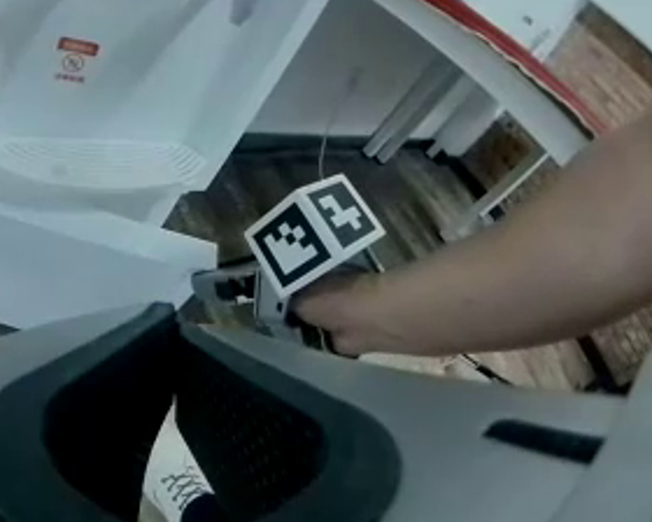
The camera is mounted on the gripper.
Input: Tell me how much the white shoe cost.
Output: Can't tell from the photo.
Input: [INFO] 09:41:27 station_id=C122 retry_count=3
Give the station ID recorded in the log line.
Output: C122
Input: I need to know: is the point at (x=394, y=262) nearer the camera than the point at (x=241, y=1) is? Reply YES or NO.
Output: NO
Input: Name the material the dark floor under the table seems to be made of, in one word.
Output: Wood
Input: please estimate depth for the point at (x=476, y=47)
[m] Roughly is fine.
Output: 0.43
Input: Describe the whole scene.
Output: A bare arm reaches in from the right, its hand at a device topped by a white cube with black-and-white square markers. A white appliance with a small red warning label stands at the upper left, above a dark wood-look floor. The dark gripper jaws and grey body fill the bottom of the view, with a white laced shoe showing in the gap.
